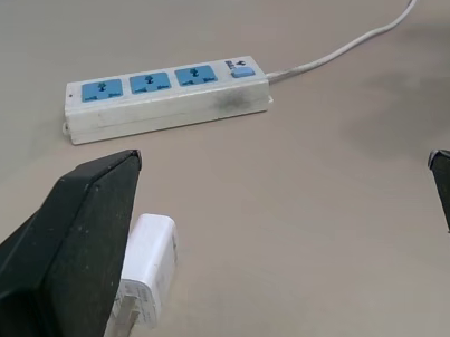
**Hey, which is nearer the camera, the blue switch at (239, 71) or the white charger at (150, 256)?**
The white charger

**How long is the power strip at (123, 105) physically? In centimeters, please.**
Around 17.4 cm

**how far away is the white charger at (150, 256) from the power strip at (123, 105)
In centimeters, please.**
Around 16.8 cm

